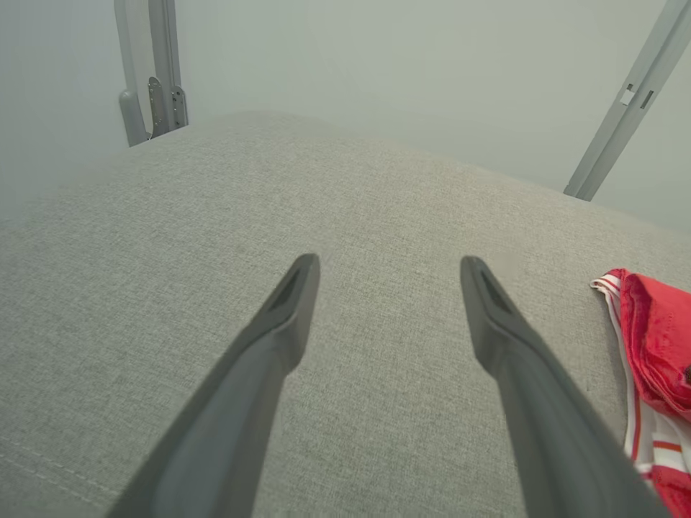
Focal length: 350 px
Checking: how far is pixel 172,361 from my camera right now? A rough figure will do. 21 cm.
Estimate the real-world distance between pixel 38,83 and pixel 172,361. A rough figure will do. 69 cm.
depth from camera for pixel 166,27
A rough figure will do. 80 cm.
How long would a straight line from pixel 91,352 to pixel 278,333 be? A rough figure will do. 18 cm.
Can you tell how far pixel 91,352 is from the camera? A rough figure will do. 20 cm.
